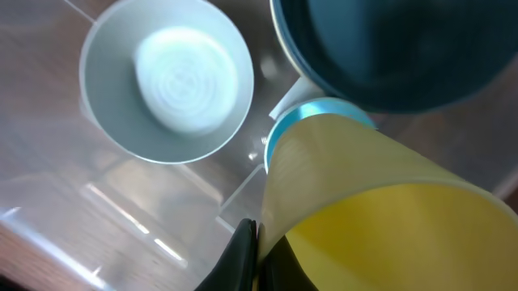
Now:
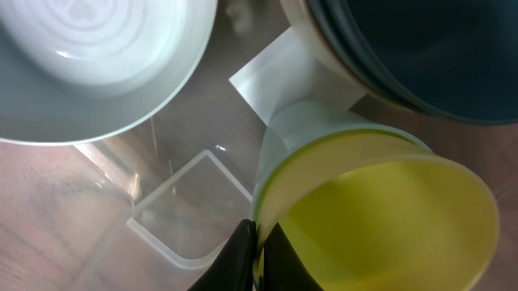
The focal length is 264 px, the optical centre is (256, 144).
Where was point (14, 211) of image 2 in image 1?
[152, 217]
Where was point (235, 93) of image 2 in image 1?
[274, 123]
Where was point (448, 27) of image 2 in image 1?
[417, 49]
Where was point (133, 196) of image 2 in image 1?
[219, 201]
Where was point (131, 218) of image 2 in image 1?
[218, 216]
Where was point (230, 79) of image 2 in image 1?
[269, 114]
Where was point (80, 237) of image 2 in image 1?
[188, 232]
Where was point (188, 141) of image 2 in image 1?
[248, 159]
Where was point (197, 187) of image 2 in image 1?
[259, 191]
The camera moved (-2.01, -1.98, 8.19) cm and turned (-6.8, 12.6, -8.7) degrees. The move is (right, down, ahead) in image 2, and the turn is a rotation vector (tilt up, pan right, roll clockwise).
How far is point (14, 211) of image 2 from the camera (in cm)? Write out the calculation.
In image 1: (152, 217)
Lens distortion: small
Corrected for the turn = (152, 217) rotated by (6.8, -12.6, 8.7) degrees = (72, 168)
Parallax in x = 72 - 14 = 58 px
Pixels from centre = 72 - 256 = -184 px
Depth = (focal length × move right - pixels from centre × move ahead) / parallax = (264 × (-2.01) - (-184) × 8.19) / 58 = (-530.64 - (-1506.96)) / 58 = 976.32 / 58 = 16.8 cm
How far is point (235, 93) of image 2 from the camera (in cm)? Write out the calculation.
In image 1: (274, 123)
Lens distortion: small
Corrected for the turn = (274, 123) rotated by (6.8, -12.6, 8.7) degrees = (221, 89)
Parallax in x = 221 - 235 = -14 px
Pixels from centre = 221 - 256 = -35 px
Depth = (focal length × move right - pixels from centre × move ahead) / parallax = (264 × (-2.01) - (-35) × 8.19) / (-14) = (-530.64 - (-286.65)) / (-14) = -243.99 / (-14) = 17.4 cm
